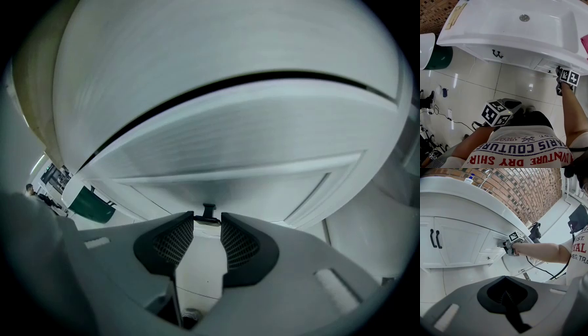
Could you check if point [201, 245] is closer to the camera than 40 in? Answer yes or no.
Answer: yes
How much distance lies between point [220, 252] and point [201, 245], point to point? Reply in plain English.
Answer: Approximately 4.6 in.
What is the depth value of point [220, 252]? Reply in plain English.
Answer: About 18.2 in.
